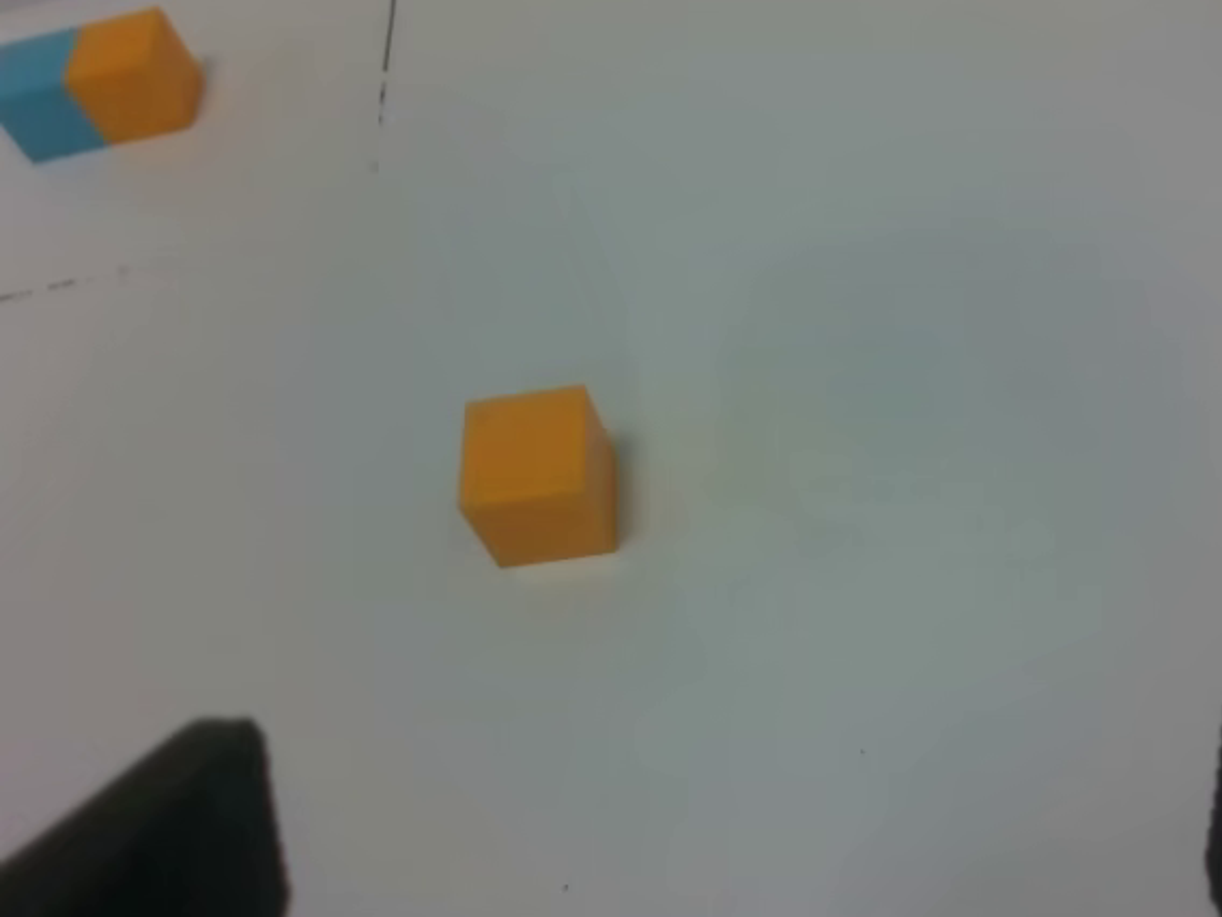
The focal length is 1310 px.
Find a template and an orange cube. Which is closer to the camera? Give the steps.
Template: pixel (97, 82), depth ≈ 49.8 cm
Orange cube: pixel (541, 472), depth ≈ 34.7 cm
Depths: 34.7 < 49.8
Closer: orange cube
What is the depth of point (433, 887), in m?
0.32
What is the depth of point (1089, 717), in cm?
31.9
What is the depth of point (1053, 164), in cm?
43.3
